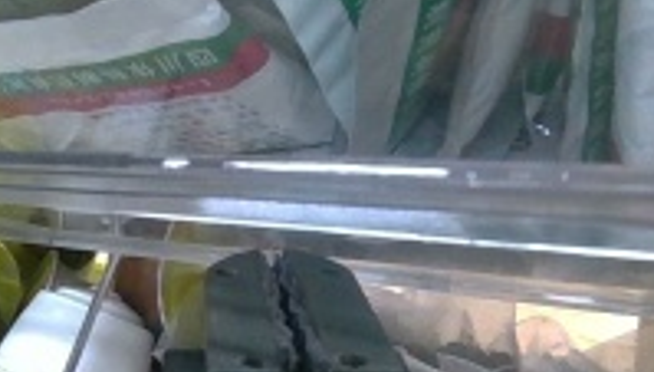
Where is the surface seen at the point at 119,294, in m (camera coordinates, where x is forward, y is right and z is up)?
(0.204, -0.061, -0.032)

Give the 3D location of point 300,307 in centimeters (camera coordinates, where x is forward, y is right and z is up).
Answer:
(9.3, -0.4, -1.6)

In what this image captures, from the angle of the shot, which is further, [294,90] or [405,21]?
[294,90]

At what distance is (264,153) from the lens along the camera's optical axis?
5.02 inches

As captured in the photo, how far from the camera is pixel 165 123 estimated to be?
0.11 m

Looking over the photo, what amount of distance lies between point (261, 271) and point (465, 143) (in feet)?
0.14

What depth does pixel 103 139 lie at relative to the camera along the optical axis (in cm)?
13.0

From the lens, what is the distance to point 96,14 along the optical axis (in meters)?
0.10

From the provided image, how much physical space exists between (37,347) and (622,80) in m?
0.15

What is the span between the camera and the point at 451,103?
0.408 feet

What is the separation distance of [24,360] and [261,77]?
12.1 centimetres

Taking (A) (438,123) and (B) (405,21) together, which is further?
(A) (438,123)

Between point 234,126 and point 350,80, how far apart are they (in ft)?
0.07

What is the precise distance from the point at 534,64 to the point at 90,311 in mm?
120

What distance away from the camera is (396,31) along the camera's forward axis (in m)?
0.10

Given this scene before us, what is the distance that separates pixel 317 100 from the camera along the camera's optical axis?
12.2 centimetres

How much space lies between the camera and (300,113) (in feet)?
0.41

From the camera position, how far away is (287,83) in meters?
0.12

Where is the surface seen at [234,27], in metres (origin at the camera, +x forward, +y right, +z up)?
(0.099, -0.013, 0.021)
